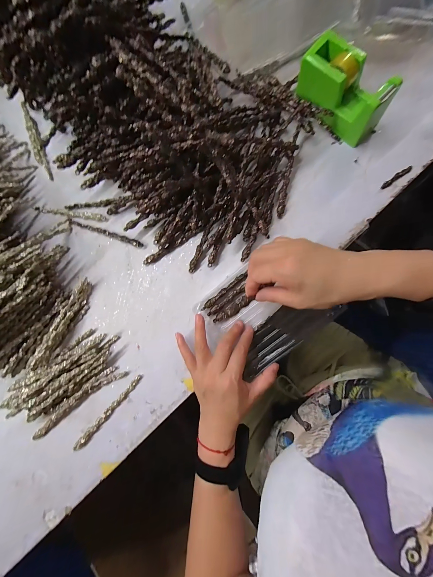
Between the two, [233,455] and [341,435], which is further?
[233,455]

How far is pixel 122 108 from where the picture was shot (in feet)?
1.05

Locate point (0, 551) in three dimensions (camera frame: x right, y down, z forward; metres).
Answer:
(-0.344, 0.419, 0.363)

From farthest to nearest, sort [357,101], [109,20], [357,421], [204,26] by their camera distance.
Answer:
[204,26], [357,101], [109,20], [357,421]

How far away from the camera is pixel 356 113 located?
32.3cm

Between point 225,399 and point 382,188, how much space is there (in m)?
0.39

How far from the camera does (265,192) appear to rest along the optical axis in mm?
358

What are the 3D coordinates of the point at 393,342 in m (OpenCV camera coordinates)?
(0.660, 0.203, 0.848)

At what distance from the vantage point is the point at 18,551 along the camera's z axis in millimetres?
353

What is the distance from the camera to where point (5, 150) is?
446mm

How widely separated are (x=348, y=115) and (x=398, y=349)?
2.741 feet

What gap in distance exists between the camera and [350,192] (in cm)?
36.1

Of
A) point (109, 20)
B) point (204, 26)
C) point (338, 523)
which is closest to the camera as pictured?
point (338, 523)

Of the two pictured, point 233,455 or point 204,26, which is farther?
point 204,26

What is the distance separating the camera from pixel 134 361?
1.221 feet

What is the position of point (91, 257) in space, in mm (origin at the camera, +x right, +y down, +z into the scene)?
(-221, -55, 403)

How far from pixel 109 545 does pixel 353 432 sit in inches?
26.52

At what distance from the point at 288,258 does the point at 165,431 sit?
0.59 m

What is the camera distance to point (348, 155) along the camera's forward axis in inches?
14.36

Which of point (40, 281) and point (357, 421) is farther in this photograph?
point (40, 281)

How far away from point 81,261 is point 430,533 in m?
0.51

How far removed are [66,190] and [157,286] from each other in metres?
0.26

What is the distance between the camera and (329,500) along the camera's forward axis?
18.4 centimetres
